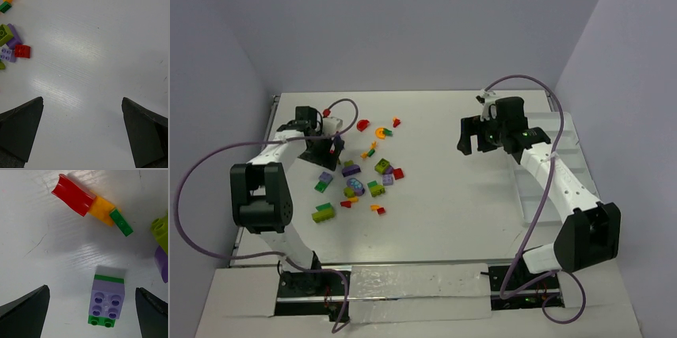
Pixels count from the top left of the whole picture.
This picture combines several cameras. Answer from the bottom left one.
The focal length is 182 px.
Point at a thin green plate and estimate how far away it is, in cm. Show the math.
Location: (122, 221)
Edges: (112, 210), (129, 234)
Size in pixels = sqrt((129 - 112)^2 + (234 - 210)^2) = 29 px
Real size ≈ 2.3 cm
Depth = focal length * real size / size in pixels = 182 * 2.3 / 29 = 14.4 cm
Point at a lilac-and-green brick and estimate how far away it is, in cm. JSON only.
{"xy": [107, 299], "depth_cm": 17.2}
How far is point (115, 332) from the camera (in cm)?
23.1
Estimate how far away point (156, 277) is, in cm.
18.8
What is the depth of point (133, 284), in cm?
19.4
